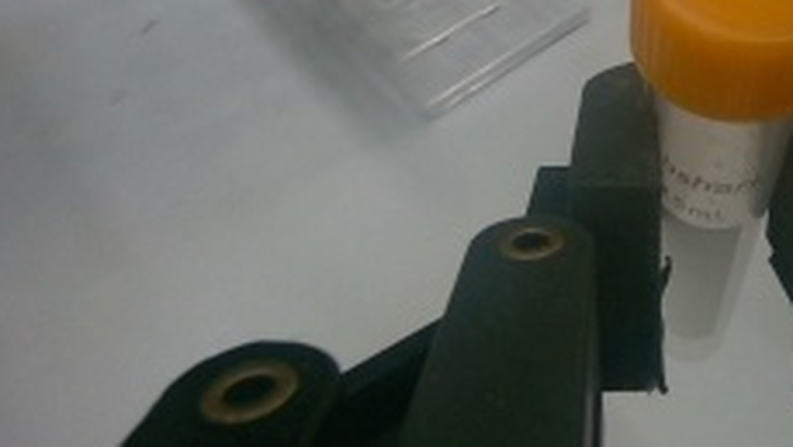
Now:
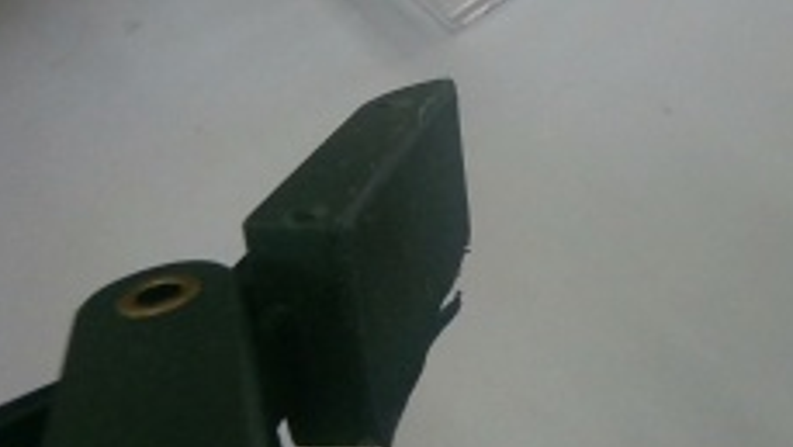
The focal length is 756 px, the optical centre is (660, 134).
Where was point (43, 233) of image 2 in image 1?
[19, 301]
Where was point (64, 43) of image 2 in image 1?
[48, 109]
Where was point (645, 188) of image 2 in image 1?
hidden
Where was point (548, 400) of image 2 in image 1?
out of view
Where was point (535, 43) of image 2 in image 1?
[506, 134]
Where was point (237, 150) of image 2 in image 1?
[217, 225]
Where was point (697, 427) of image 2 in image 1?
out of view
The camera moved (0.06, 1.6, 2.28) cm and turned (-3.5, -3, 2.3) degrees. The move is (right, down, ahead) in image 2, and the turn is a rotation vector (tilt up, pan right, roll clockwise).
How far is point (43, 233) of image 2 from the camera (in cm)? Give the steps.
Match in image 1: (19, 301)
Lens distortion: small
With the camera's turn undone = (19, 301) rotated by (3.5, 3, -2.3) degrees = (97, 271)
Shift in x = 97 - 43 = 54 px
Pixels from centre = 97 - 660 = -563 px
Depth = (focal length * move right - pixels from centre * move ahead) / shift = (756 * 0.06 - (-563) * 2.28) / 54 = (45.36 - (-1283.64)) / 54 = 1329 / 54 = 24.6 cm
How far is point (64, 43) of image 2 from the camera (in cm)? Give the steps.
Match in image 1: (48, 109)
Lens distortion: small
With the camera's turn undone = (48, 109) rotated by (3.5, 3, -2.3) degrees = (108, 87)
Shift in x = 108 - 64 = 44 px
Pixels from centre = 108 - 660 = -552 px
Depth = (focal length * move right - pixels from centre * move ahead) / shift = (756 * 0.06 - (-552) * 2.28) / 44 = (45.36 - (-1258.56)) / 44 = 1303.92 / 44 = 29.6 cm
